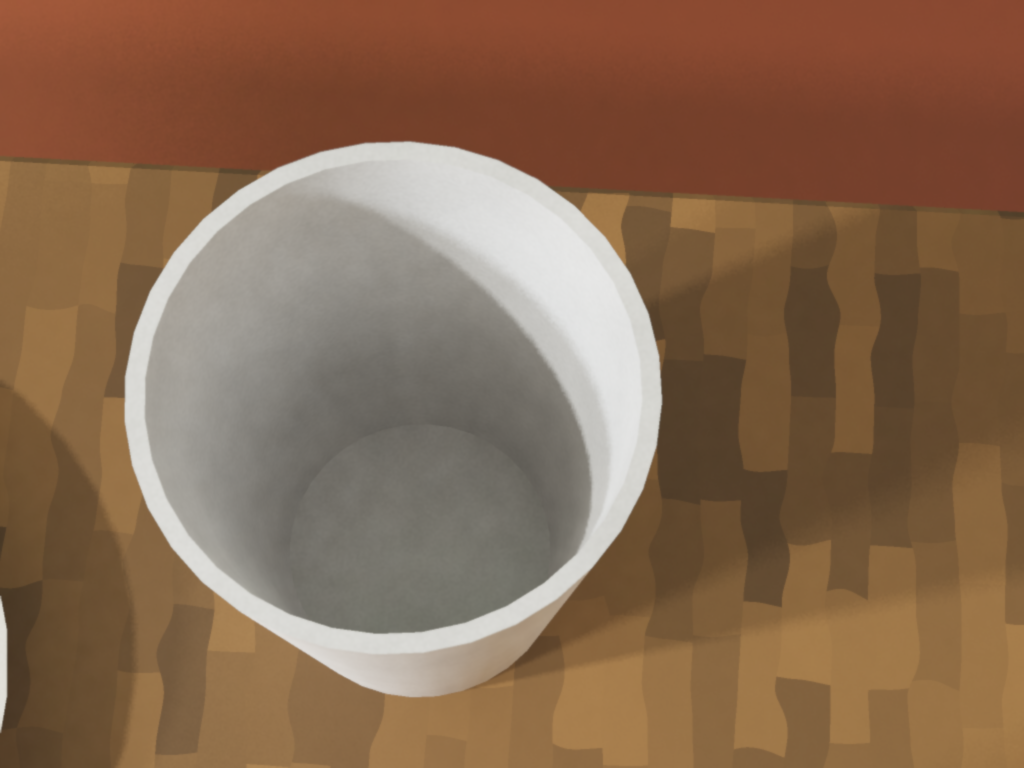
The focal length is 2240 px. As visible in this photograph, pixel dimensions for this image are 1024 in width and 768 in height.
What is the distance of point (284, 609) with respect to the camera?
15.72 inches

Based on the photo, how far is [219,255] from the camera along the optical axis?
357 mm

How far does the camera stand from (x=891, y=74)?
120.0cm

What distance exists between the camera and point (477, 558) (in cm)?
44.3

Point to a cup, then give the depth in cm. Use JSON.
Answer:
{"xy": [394, 409], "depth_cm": 44.4}

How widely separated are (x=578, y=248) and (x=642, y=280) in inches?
4.43

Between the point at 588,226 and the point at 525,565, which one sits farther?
the point at 525,565

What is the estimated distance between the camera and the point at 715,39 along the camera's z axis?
3.957ft

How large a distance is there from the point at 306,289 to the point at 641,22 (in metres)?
0.849

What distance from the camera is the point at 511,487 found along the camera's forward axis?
0.448 m

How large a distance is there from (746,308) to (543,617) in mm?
127

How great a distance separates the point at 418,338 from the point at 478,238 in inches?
1.78

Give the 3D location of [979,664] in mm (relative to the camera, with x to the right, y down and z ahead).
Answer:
(92, 55, 441)

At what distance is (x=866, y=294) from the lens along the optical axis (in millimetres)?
465

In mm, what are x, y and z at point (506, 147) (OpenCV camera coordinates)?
(-3, -125, 1187)

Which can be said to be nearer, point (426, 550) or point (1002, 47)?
point (426, 550)

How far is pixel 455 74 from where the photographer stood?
1.200m

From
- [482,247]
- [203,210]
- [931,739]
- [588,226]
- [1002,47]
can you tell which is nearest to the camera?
[588,226]
